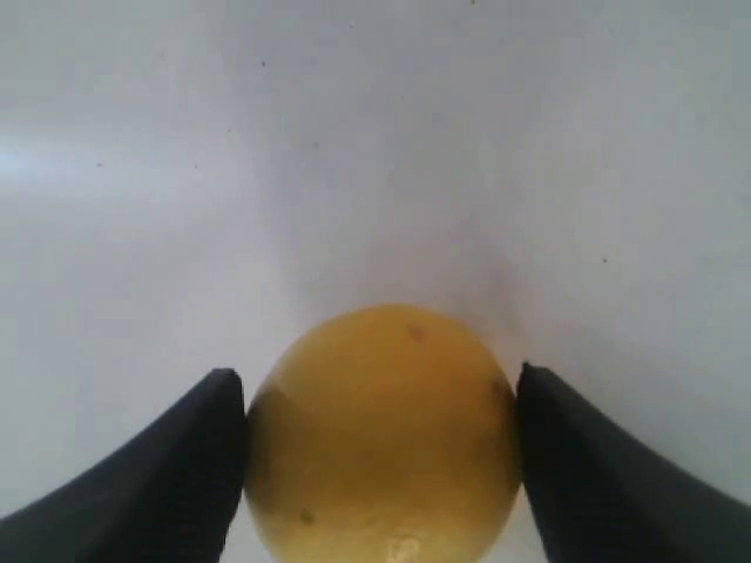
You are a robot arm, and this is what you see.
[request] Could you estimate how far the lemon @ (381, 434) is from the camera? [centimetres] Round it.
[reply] About 10 cm.
